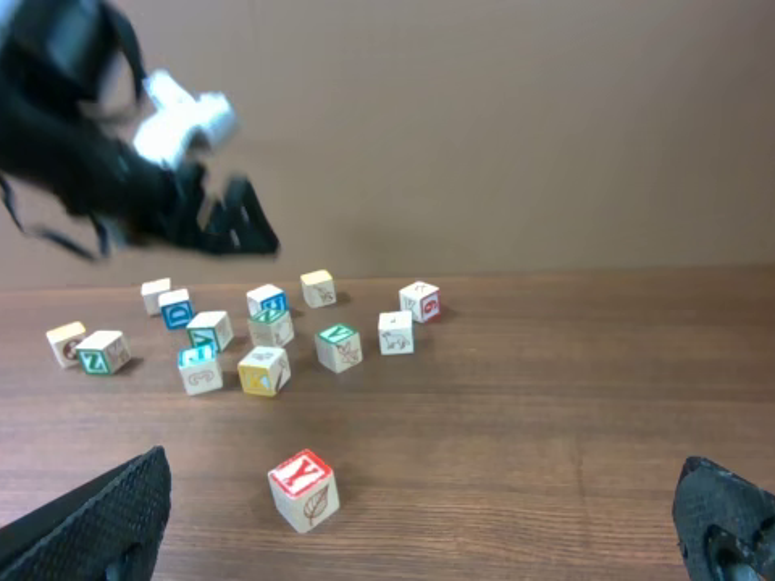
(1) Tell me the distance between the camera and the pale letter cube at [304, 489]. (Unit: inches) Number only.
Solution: 12.0
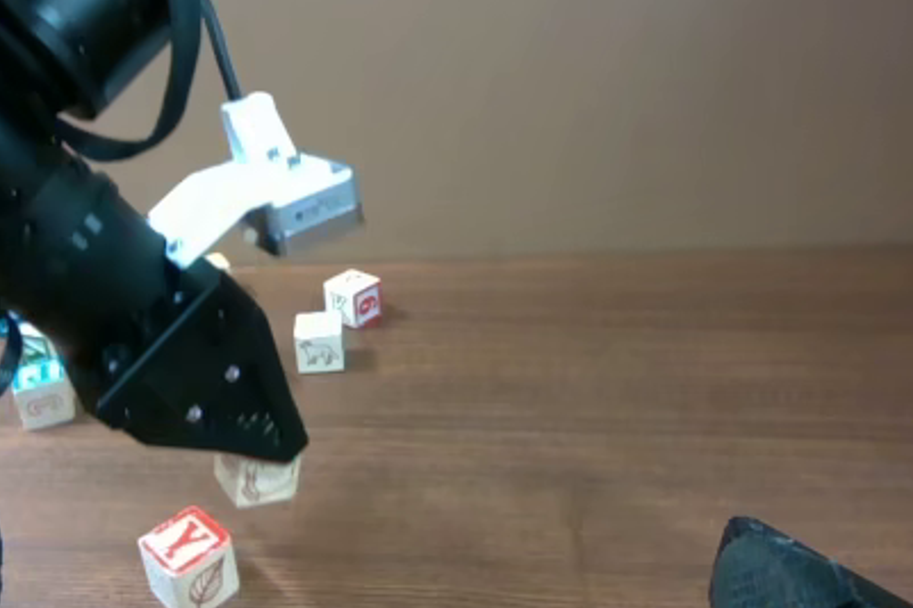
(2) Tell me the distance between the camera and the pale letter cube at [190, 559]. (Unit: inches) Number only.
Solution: 12.1
